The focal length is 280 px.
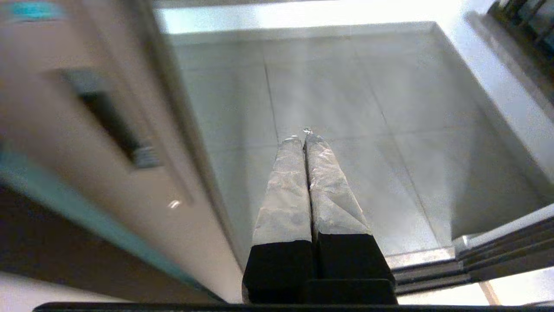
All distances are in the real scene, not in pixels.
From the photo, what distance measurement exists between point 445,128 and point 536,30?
60.9 centimetres

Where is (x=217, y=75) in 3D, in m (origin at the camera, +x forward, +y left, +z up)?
(1.578, 0.336, 0.481)

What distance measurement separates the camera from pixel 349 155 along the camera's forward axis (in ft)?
4.44

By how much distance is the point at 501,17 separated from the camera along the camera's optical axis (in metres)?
1.44

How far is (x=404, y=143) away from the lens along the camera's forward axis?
139.4cm

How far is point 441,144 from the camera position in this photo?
4.589 feet

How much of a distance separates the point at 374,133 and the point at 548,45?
0.88 meters

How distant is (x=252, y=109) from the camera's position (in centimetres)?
146.7

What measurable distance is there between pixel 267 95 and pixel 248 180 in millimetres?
513

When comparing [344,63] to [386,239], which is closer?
[386,239]

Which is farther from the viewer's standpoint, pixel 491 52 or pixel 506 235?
pixel 491 52

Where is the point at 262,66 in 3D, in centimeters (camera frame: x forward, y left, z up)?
(162.5, 8.7, 55.0)

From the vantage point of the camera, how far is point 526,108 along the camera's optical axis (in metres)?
1.29

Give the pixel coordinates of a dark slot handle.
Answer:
(110, 121)

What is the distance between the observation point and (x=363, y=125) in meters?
1.44

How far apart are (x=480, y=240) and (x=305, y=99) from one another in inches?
39.19

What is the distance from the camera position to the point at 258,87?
1542 millimetres

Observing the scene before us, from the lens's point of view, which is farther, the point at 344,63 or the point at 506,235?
the point at 344,63
